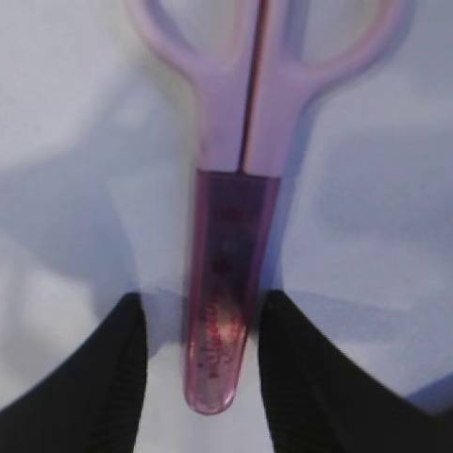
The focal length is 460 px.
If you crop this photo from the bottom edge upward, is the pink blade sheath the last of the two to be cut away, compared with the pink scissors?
no
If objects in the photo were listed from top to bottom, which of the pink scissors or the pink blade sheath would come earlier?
the pink scissors
